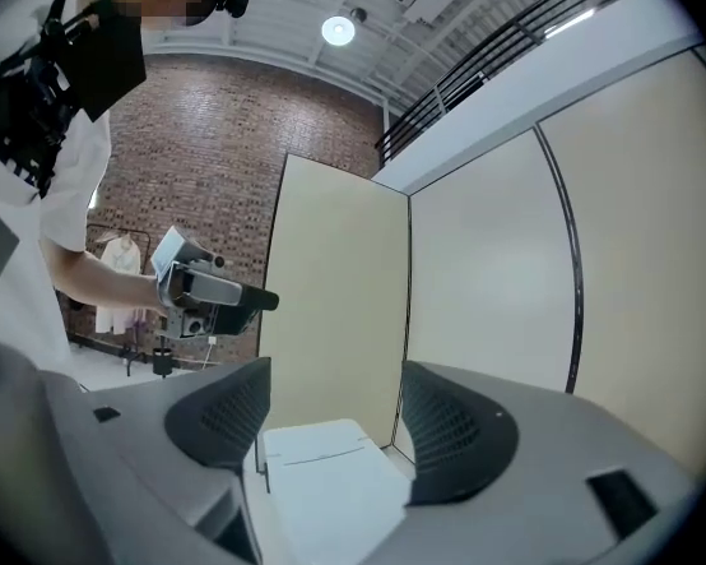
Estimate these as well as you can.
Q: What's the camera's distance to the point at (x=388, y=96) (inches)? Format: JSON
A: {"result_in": 129.5}
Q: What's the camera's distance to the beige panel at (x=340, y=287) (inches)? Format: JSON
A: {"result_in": 39.2}
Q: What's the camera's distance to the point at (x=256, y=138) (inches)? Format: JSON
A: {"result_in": 85.3}
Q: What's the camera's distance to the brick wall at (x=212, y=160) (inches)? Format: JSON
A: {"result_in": 73.6}
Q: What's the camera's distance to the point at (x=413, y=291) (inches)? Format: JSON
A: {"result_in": 47.0}
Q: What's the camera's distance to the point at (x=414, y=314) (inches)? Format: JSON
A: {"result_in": 45.8}
